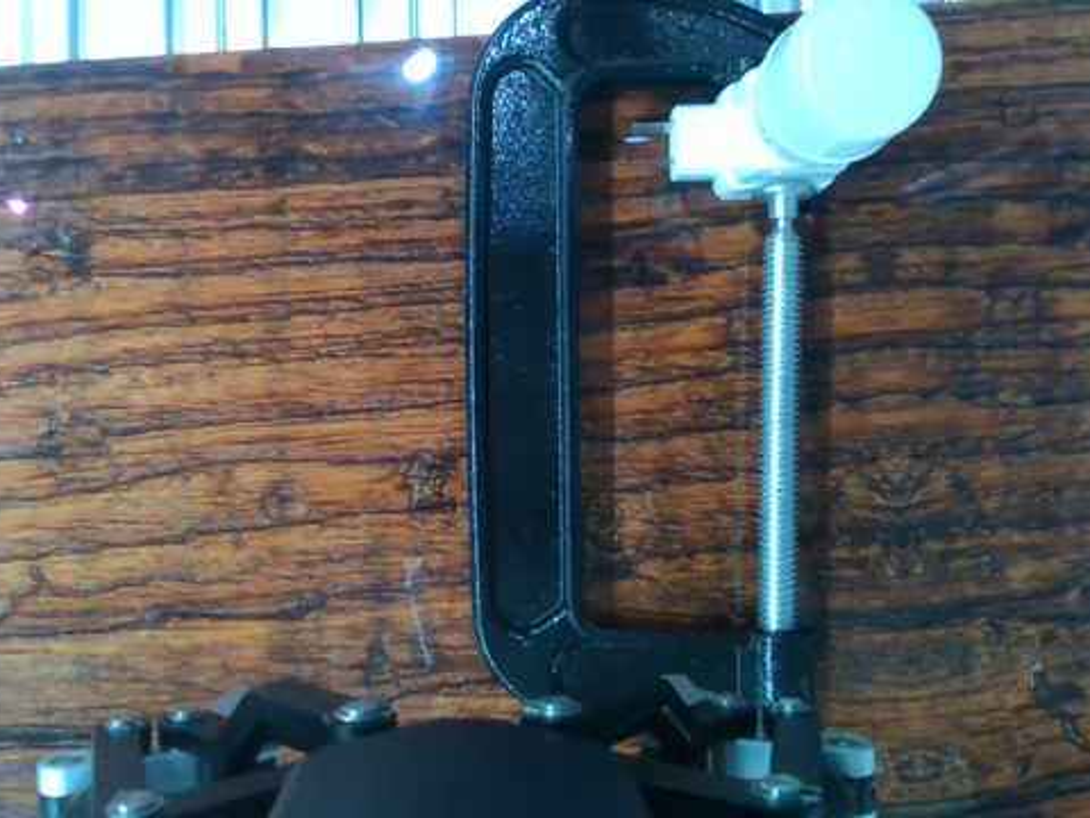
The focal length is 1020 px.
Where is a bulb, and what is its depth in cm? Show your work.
Pixel: (848, 78)
Endpoints: (755, 81), (938, 81)
Span in pixels = 938 − 755 = 183 px
True span ≈ 5.7 cm
Distance = focal length × true span ÷ span in pixels = 1020 × 5.7 ÷ 183 = 31.8 cm
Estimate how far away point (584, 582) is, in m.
0.42
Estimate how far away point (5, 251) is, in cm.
41.7
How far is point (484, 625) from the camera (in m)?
0.41
